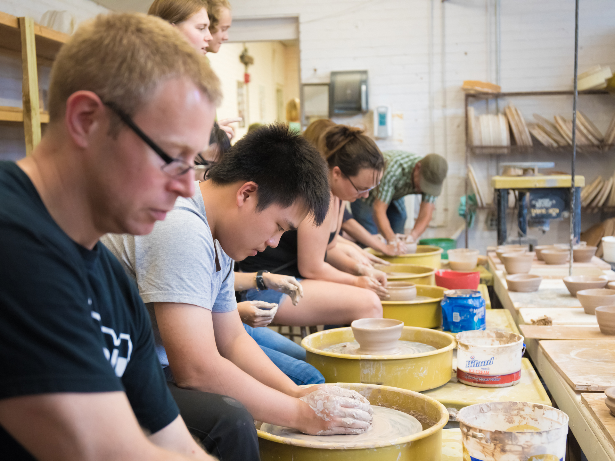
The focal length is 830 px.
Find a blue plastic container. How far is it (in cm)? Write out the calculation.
Pixel: (463, 310)
Edges: (442, 315), (484, 305)
Apparent size = √((484 - 442)² + (315 - 305)²) = 43 px
Physical size ≈ 17.2 cm
Distance = focal length × physical size / apparent size = 830 × 17.2 / 43 = 332.0 cm
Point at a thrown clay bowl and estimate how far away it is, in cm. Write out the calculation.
Pixel: (377, 335)
Edges: (352, 334), (401, 335)
Apparent size = √((401 - 352)² + (335 - 334)²) = 49 px
Physical size ≈ 17.6 cm
Distance = focal length × physical size / apparent size = 830 × 17.6 / 49 = 298.1 cm
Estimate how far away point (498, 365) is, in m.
2.827
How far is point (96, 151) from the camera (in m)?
1.842
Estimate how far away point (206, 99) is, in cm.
190.2
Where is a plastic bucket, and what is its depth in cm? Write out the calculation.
Pixel: (489, 358)
Edges: (457, 358), (520, 358)
Apparent size = 520 - 457 = 63 px
Physical size ≈ 21.6 cm
Distance = focal length × physical size / apparent size = 830 × 21.6 / 63 = 284.6 cm
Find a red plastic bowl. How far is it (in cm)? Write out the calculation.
Pixel: (457, 280)
Edges: (435, 278), (479, 281)
Apparent size = √((479 - 435)² + (281 - 278)²) = 44 px
Physical size ≈ 21.1 cm
Distance = focal length × physical size / apparent size = 830 × 21.1 / 44 = 398.0 cm
